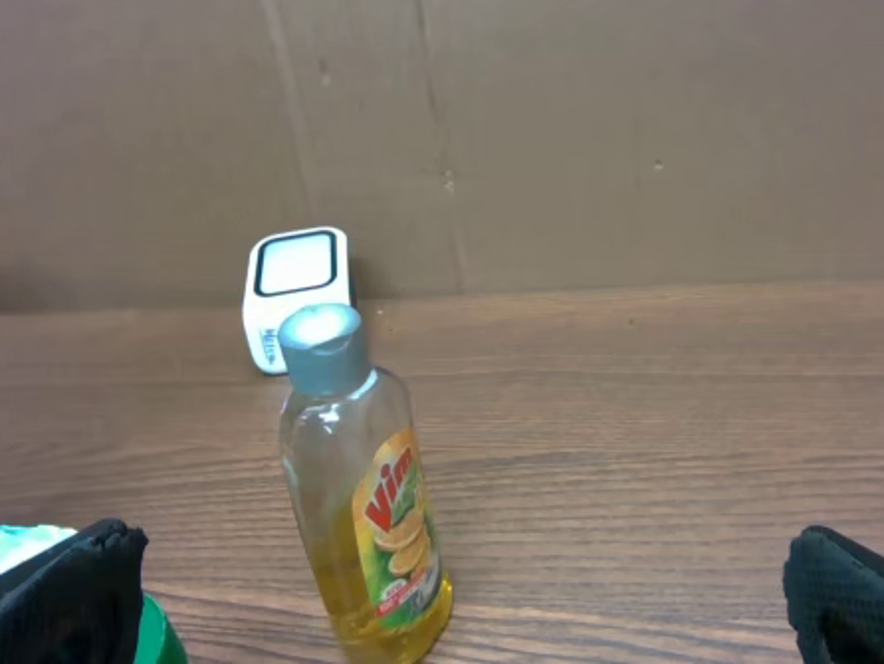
| distance from fingertips to the bottle near (347, 431) | 153 millimeters |
